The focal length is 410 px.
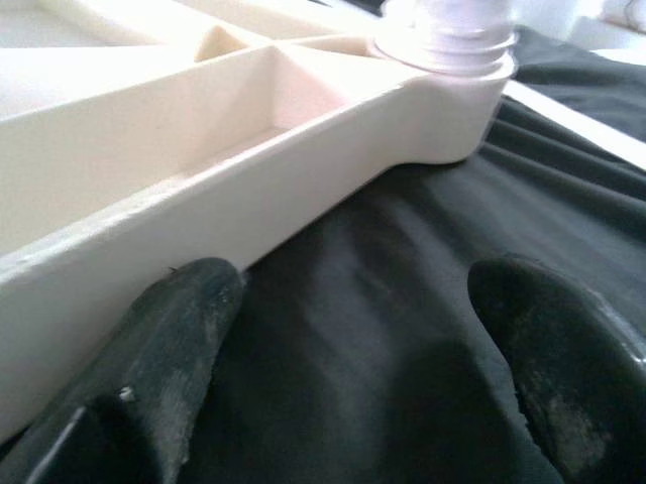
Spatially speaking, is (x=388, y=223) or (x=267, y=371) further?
(x=388, y=223)

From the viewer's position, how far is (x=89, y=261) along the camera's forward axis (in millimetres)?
66

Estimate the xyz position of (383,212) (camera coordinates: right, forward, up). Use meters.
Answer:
(0.023, 0.157, 0.010)

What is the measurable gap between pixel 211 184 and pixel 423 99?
0.10m

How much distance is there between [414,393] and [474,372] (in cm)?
1.7

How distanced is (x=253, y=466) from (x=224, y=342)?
0.03 m

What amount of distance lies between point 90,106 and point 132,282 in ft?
0.18

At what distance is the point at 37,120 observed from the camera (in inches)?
3.75

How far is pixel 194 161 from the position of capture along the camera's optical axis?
14.4 centimetres

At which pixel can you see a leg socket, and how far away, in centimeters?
[444,41], 15.0 centimeters

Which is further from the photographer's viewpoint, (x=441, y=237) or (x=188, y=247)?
(x=441, y=237)

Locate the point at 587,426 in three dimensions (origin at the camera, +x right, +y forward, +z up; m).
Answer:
(0.040, 0.062, -0.029)

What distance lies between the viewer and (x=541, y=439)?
7.0cm

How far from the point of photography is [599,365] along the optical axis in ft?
0.20

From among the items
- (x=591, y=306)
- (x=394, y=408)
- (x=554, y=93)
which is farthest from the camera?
(x=554, y=93)

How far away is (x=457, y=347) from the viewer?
10.5 cm

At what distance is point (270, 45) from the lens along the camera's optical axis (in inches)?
6.12

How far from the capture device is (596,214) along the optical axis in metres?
0.16
